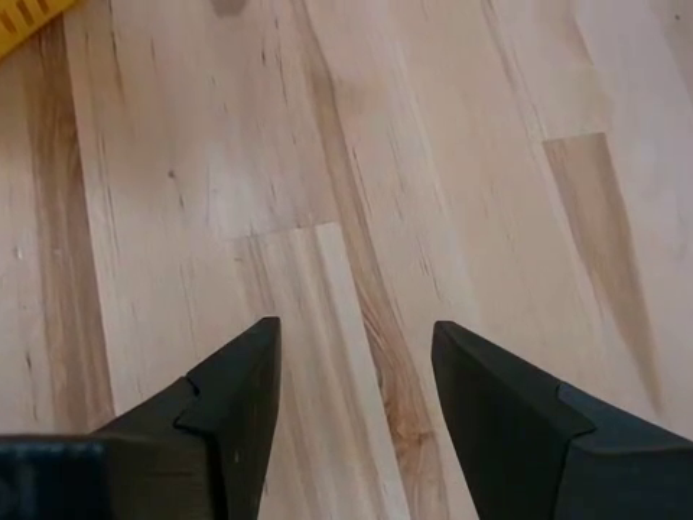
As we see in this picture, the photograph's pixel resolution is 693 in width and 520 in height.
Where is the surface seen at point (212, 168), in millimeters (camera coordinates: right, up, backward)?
(-50, 34, -172)

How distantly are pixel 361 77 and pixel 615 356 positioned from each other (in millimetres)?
150

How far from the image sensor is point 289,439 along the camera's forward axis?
156mm

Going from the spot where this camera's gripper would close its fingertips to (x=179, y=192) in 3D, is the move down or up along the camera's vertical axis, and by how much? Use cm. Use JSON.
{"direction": "up", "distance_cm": 4.5}

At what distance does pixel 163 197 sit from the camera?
166mm

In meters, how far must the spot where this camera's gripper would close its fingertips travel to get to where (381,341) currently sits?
0.061

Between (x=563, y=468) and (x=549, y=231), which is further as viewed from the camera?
(x=549, y=231)

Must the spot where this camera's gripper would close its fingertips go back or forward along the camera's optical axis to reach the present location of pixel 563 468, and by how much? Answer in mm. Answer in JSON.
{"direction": "back", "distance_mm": 49}

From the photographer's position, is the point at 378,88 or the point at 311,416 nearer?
the point at 311,416

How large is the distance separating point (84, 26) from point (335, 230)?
0.126 metres

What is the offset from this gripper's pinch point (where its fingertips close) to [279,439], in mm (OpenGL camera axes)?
(-27, -40, -45)

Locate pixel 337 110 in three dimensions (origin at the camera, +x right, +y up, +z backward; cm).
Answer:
(-0.4, 6.0, -18.8)

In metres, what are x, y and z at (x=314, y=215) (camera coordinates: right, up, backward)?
(-0.012, 0.016, -0.176)

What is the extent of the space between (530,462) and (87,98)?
0.599 ft

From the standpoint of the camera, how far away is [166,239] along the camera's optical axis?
163mm

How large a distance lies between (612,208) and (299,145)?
0.134m

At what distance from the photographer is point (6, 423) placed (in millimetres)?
140

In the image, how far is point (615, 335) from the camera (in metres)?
0.189

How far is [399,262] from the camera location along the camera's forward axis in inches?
7.02

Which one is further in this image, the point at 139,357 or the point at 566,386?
the point at 139,357

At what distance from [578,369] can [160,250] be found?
162mm

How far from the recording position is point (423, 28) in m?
0.205

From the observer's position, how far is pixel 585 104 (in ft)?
0.697

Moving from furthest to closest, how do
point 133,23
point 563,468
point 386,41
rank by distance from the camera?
point 386,41 > point 133,23 > point 563,468

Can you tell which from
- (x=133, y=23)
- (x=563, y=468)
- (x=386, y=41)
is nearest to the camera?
(x=563, y=468)

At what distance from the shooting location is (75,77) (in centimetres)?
17.0

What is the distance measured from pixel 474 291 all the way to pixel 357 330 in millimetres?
48
